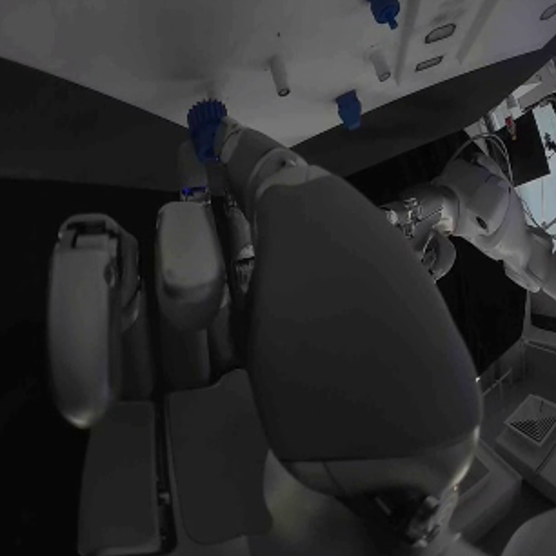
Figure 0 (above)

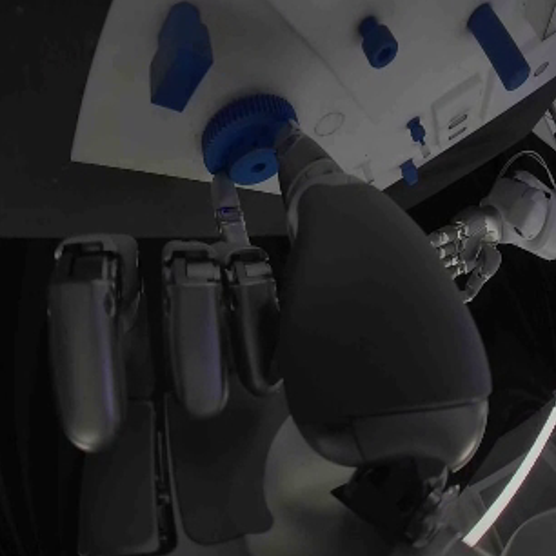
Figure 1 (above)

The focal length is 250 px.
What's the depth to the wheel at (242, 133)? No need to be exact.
~5 inches

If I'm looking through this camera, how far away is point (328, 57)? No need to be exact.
~3 inches

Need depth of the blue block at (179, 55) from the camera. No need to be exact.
~2 inches

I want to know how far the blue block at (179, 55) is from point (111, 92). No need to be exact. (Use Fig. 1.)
~2 inches

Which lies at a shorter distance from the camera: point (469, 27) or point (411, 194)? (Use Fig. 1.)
Point (469, 27)

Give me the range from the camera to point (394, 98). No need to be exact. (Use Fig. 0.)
~8 inches

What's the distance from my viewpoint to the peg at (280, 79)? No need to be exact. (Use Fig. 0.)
~5 inches

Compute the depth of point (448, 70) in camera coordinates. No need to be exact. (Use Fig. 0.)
~6 inches

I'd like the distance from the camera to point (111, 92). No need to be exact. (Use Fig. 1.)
~3 inches

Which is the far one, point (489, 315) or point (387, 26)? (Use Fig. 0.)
Point (489, 315)

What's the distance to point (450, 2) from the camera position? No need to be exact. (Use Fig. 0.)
~3 inches

